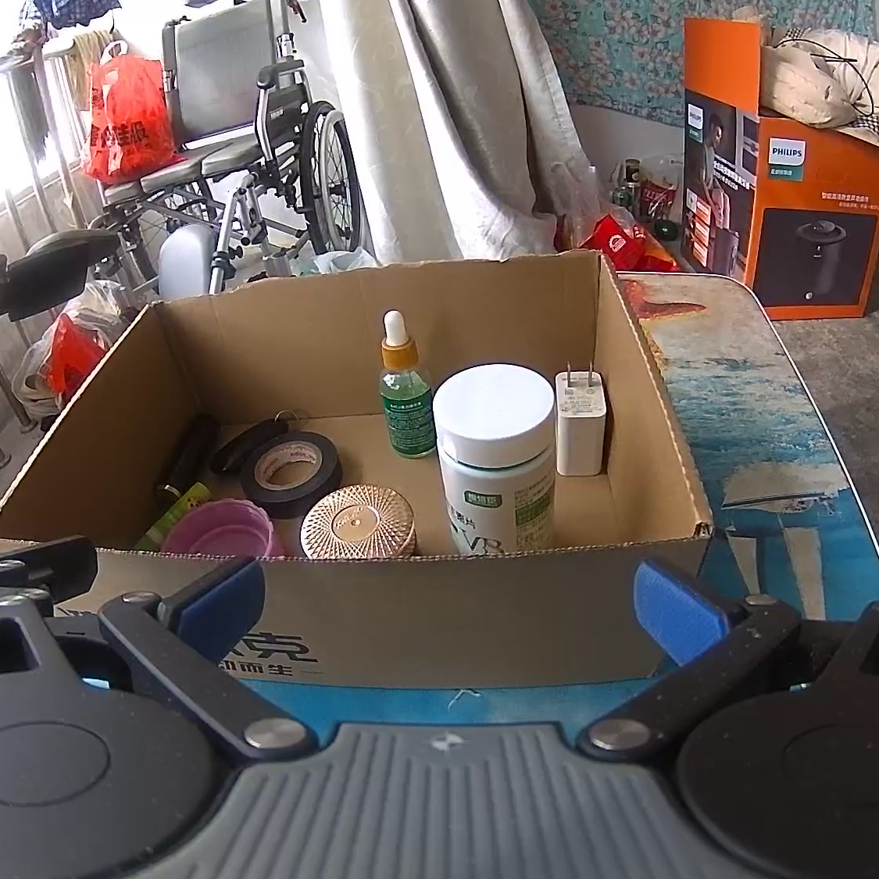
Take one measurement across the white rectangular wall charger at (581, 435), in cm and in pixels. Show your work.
Real span ≈ 6.6 cm
Edge pixels: (581, 370), (582, 476)
Span in pixels = √((582 − 581)² + (476 − 370)²) = 106 px
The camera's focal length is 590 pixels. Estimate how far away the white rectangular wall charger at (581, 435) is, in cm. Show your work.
Distance from the camera = focal length × real span ÷ span in pixels = 590 × 6.6 ÷ 106 = 36.7 cm
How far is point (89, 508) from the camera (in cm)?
30.0
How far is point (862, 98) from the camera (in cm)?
96.9
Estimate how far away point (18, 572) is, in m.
0.122
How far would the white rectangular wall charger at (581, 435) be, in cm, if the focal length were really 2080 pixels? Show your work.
Distance from the camera = focal length × real span ÷ span in pixels = 2080 × 6.6 ÷ 106 = 129.5 cm
